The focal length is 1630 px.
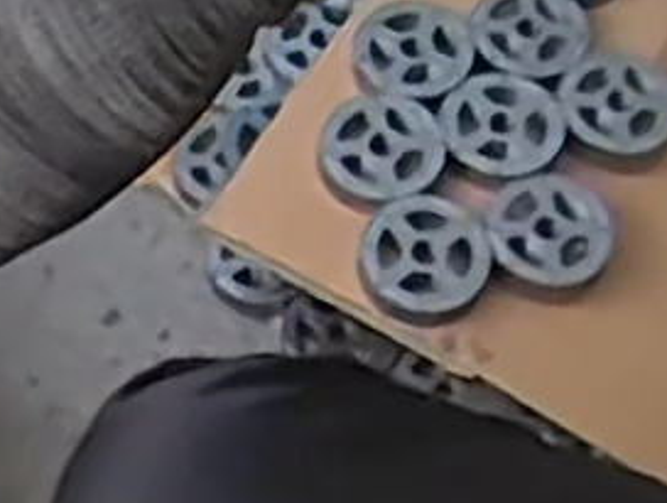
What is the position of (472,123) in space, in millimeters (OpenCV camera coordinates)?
(89, -82, 1046)

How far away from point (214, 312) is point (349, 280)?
0.537 ft

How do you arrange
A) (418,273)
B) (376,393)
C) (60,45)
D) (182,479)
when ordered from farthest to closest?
1. (418,273)
2. (376,393)
3. (182,479)
4. (60,45)

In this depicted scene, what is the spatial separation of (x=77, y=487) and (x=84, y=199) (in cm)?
18.8

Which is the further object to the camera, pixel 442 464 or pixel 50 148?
pixel 442 464

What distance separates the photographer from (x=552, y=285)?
39.57 inches

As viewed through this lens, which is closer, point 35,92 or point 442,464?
point 35,92

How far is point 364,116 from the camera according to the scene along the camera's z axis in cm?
105.2

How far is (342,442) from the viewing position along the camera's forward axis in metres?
0.55

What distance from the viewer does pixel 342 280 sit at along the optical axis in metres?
1.00

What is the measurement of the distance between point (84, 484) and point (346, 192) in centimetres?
50.6

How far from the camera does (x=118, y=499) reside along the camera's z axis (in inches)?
20.56

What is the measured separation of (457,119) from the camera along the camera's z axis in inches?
41.01

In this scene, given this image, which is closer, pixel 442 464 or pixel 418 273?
pixel 442 464

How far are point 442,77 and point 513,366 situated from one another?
194 mm

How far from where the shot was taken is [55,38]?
1.161ft

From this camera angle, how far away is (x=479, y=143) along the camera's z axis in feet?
3.41

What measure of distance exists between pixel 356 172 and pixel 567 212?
135mm

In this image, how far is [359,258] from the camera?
1.00m

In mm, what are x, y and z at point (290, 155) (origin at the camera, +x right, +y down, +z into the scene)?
(-27, -61, 1038)

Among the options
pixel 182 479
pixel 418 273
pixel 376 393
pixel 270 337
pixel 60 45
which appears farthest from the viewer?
pixel 270 337

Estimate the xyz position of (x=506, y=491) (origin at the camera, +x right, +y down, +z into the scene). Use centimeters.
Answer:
(5.8, 8.1, 55.5)

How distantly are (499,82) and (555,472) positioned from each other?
0.51m
